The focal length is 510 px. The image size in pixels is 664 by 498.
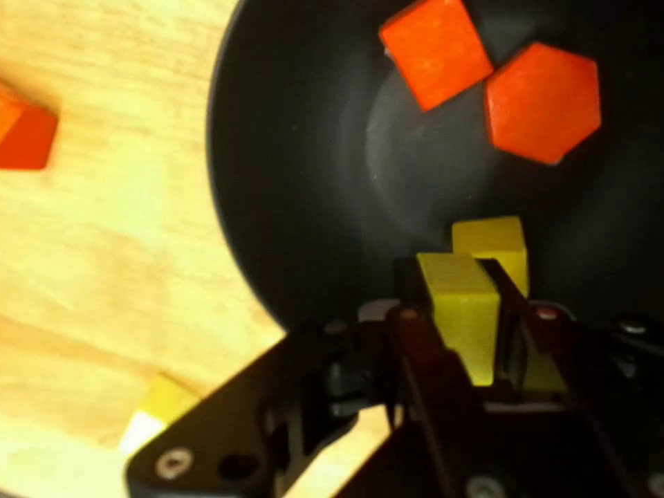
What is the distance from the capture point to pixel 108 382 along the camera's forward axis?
0.982 feet

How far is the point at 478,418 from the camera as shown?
0.081 m

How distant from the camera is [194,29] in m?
0.212

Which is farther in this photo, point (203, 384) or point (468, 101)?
point (203, 384)

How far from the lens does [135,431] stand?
26.6 centimetres

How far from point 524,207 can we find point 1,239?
0.262 m

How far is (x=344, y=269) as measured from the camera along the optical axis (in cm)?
20.0

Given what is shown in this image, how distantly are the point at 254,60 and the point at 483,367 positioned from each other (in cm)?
10.8

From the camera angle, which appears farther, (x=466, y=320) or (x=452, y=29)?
(x=452, y=29)

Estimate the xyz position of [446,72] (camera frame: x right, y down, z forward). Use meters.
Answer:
(0.040, -0.061, 0.174)

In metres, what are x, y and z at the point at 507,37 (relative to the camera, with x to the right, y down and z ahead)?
(0.063, -0.076, 0.179)

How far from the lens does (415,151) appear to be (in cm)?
20.5

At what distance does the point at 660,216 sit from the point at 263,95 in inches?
5.44

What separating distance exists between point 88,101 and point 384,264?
0.152 metres

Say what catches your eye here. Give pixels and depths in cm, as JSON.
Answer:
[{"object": "square-faced red block", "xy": [436, 54], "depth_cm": 17.0}, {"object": "six-sided red block", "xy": [545, 104], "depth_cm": 16.8}, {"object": "small yellow block", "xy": [465, 328], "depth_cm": 13.6}]

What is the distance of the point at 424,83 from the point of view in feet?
0.577

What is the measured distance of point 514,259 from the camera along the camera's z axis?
18.2cm

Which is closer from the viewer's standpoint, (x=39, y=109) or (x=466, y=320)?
(x=466, y=320)
